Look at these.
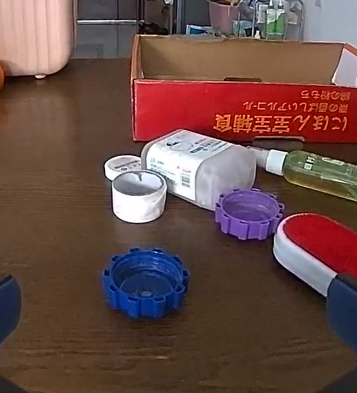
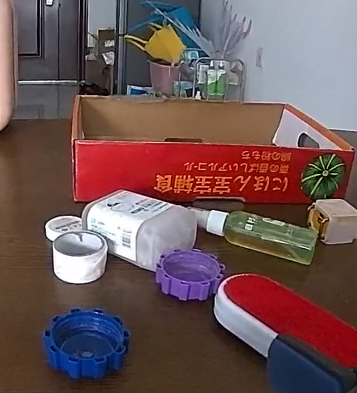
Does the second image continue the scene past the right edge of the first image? Yes.
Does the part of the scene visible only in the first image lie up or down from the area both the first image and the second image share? Down.
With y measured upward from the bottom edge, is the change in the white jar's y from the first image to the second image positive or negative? Negative.
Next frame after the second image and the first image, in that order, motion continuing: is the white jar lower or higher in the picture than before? Higher.
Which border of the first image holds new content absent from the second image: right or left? Left.
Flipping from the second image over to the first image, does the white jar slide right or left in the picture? Right.
